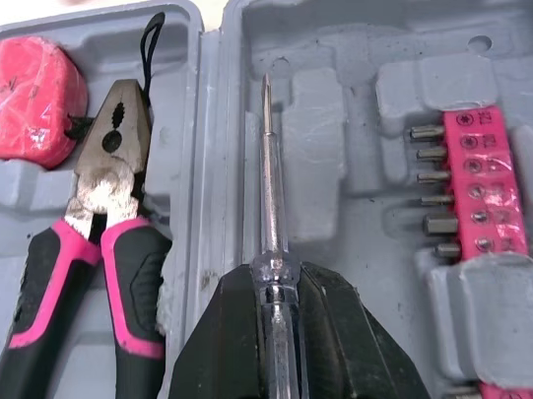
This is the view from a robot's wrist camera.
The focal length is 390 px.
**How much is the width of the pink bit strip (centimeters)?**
1.7 cm

